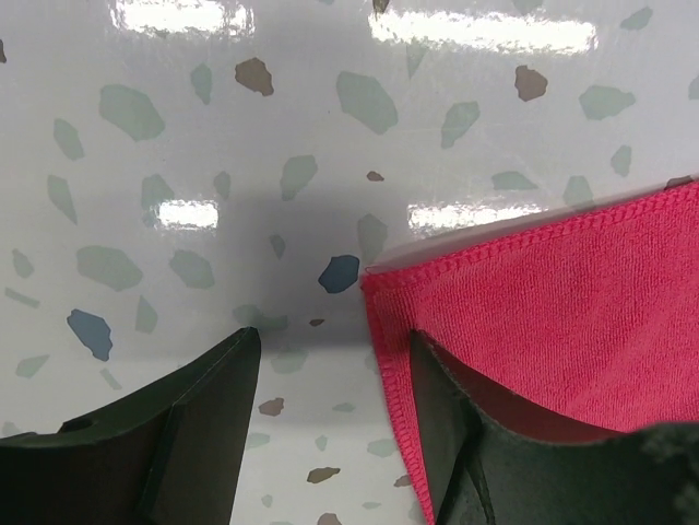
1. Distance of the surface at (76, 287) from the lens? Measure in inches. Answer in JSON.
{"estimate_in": 5.5}
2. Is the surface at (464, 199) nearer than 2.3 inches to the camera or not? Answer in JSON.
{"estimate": false}
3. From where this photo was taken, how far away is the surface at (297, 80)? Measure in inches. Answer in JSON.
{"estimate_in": 4.6}
